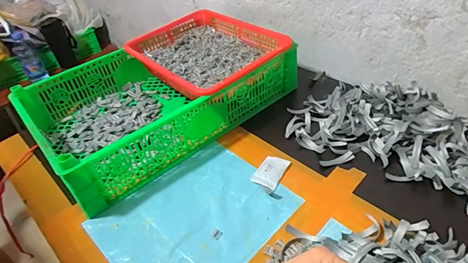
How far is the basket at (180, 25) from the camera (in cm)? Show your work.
Endpoints: (123, 47), (292, 40)
Physical size ≈ 34.8 cm
Size in pixels = √((292 − 123)² + (47 − 40)²) = 169 px
Focal length ≈ 330 px
Distance from the camera = focal length × physical size / size in pixels = 330 × 34.8 / 169 = 68.0 cm
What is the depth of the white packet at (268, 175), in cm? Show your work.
Endpoints: (290, 161), (266, 192)
Physical size ≈ 6.2 cm
Size in pixels = √((290 − 266)² + (192 − 161)²) = 39 px
Distance from the camera = focal length × physical size / size in pixels = 330 × 6.2 / 39 = 52.5 cm
